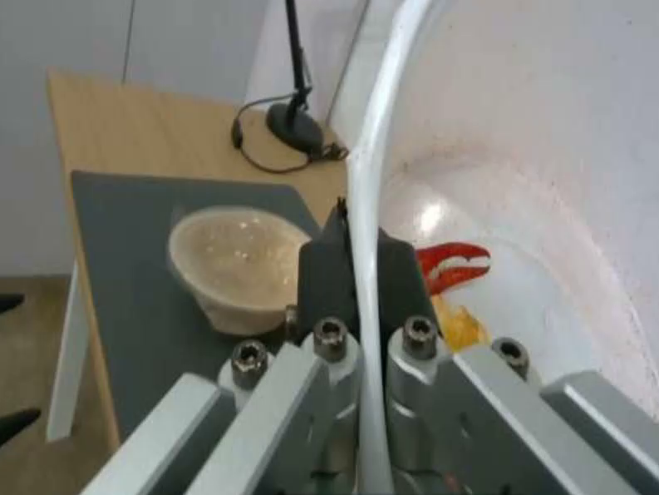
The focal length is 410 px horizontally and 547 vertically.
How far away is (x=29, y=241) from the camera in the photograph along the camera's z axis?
4.140 ft

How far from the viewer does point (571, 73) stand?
19.0 centimetres

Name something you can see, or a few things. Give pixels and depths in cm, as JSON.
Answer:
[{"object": "bowl", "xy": [577, 183], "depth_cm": 21.2}]

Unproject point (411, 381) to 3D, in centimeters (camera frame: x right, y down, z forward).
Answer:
(1.8, 2.2, 9.2)

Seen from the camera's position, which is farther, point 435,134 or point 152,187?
point 152,187

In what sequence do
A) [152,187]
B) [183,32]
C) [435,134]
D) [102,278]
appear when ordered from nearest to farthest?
[435,134] < [102,278] < [152,187] < [183,32]

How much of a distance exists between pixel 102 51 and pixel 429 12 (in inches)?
48.84

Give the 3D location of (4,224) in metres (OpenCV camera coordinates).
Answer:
(-0.997, -0.053, 1.189)

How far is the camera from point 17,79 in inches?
40.39

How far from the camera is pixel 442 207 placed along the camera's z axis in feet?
0.664

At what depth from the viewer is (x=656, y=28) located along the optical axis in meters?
0.171

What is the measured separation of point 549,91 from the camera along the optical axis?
0.194 meters

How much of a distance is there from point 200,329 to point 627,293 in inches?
17.29

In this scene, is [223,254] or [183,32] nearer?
[223,254]

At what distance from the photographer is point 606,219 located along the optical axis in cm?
21.3

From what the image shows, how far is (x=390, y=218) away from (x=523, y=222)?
0.077 metres

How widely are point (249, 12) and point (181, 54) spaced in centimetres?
23.8

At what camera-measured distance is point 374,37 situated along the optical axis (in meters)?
1.006
